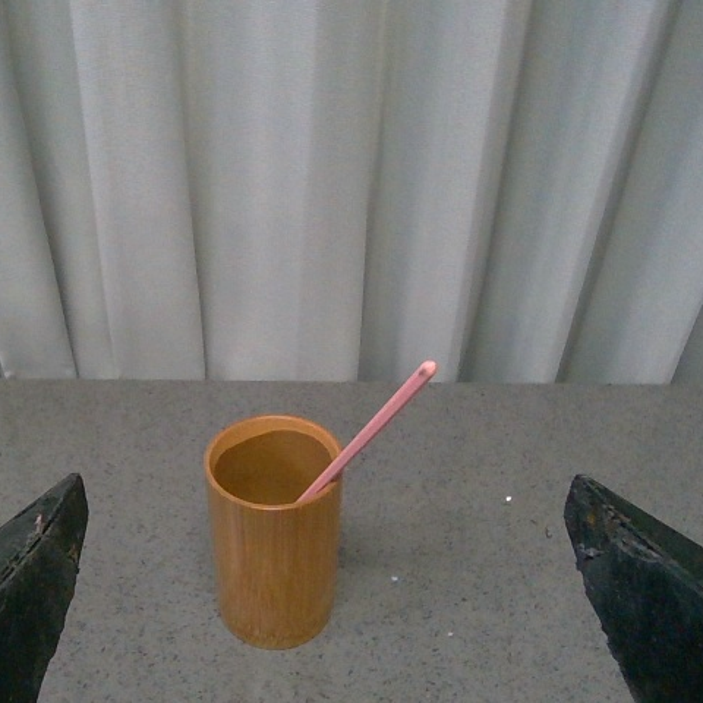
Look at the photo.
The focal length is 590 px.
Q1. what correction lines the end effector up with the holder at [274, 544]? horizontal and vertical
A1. About 4mm left and 183mm down.

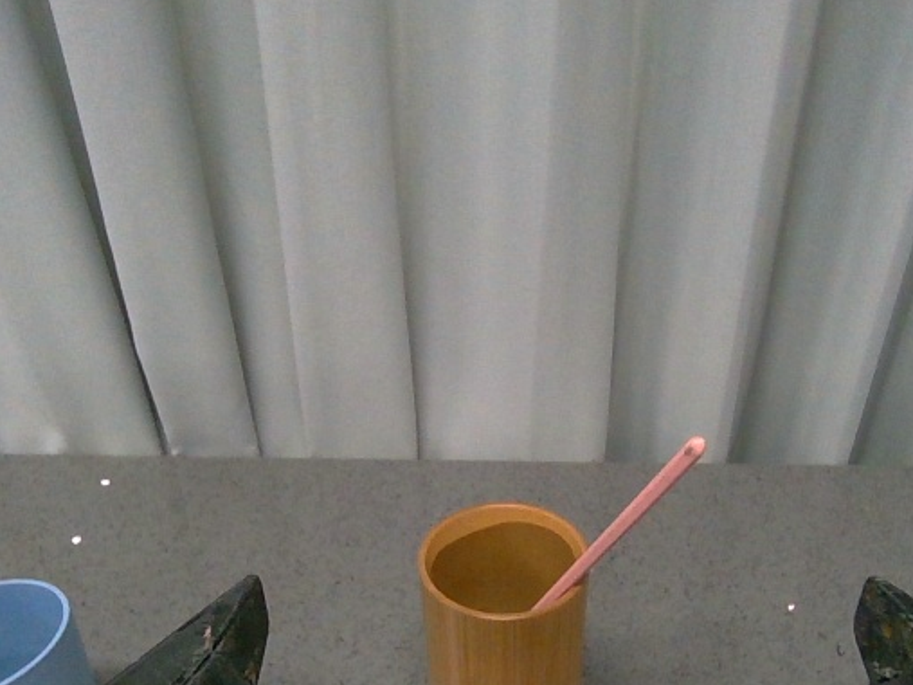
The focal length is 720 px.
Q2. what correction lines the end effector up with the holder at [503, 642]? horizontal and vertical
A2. About 2mm left and 169mm down.

